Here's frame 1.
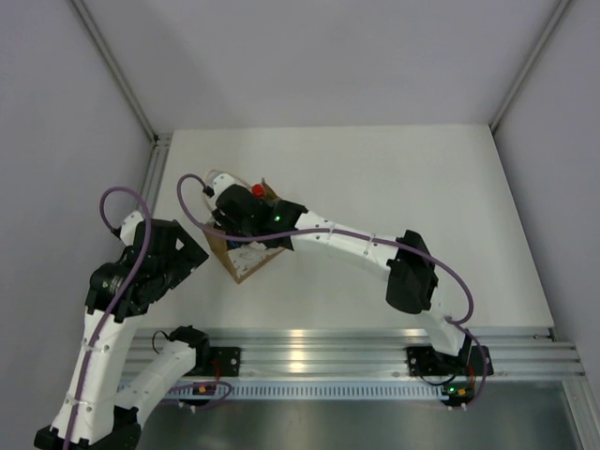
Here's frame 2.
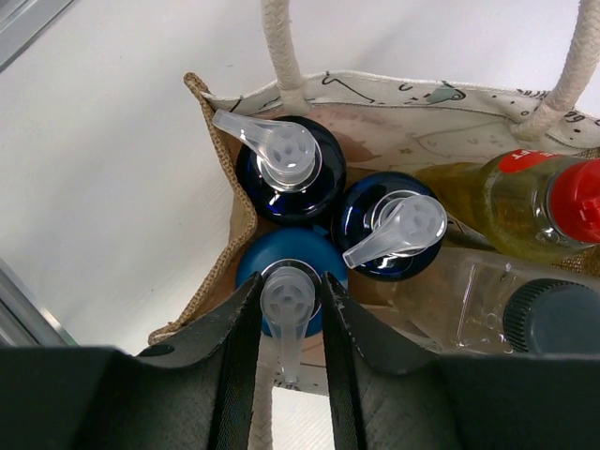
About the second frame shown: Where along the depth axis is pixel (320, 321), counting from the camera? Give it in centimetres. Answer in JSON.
{"estimate_cm": 16.9}
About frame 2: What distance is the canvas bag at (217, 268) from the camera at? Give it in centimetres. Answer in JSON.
{"estimate_cm": 15.9}
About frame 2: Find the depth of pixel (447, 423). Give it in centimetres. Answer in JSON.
{"estimate_cm": 3.4}
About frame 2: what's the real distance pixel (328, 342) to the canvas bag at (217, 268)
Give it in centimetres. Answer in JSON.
{"estimate_cm": 6.9}
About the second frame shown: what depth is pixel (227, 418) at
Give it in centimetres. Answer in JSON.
{"estimate_cm": 6.8}
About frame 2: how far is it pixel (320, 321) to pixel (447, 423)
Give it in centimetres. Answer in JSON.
{"estimate_cm": 13.7}
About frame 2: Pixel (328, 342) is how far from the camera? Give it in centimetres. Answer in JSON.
{"estimate_cm": 10.9}
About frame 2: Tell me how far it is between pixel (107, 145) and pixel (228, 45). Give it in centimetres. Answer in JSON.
{"estimate_cm": 13.8}
